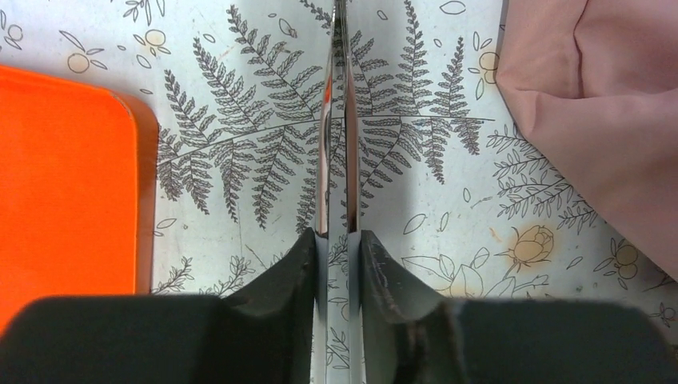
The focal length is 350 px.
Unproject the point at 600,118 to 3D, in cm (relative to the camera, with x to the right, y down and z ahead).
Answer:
(9.1, -2.7, 12.0)

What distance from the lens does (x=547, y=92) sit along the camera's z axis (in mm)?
143

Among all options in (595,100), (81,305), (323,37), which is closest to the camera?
(81,305)

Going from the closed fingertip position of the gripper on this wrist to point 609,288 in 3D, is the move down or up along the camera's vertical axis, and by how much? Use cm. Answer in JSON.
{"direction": "down", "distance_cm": 2.5}

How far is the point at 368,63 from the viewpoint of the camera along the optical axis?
0.14m

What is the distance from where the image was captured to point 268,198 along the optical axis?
0.497ft

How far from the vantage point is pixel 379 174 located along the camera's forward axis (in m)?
0.15

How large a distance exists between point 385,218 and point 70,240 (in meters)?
0.14

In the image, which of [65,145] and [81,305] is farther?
[65,145]

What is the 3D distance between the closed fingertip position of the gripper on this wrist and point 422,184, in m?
0.04

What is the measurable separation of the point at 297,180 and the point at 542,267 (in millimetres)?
119

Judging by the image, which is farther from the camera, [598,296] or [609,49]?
[598,296]

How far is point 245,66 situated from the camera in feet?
0.47

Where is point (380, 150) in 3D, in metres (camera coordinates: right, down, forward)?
(0.017, -0.020, 0.150)

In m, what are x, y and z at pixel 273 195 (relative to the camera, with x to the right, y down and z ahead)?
(-0.030, 0.000, 0.151)

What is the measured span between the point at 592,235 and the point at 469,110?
0.08m

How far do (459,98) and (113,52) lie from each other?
0.480ft

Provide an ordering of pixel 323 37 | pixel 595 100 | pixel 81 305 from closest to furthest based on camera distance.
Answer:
1. pixel 81 305
2. pixel 595 100
3. pixel 323 37

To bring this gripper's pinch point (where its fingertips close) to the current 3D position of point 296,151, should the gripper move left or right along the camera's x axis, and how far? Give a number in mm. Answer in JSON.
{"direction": "left", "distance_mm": 19}

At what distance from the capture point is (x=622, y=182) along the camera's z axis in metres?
0.13

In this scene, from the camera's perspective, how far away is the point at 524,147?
0.15m

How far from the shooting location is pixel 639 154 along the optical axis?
4.65 inches

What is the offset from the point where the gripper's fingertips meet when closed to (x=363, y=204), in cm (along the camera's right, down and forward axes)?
(1.0, -1.5, 0.4)

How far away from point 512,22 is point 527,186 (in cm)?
6.9

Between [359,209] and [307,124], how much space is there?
0.141 ft

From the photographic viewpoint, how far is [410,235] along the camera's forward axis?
0.15m
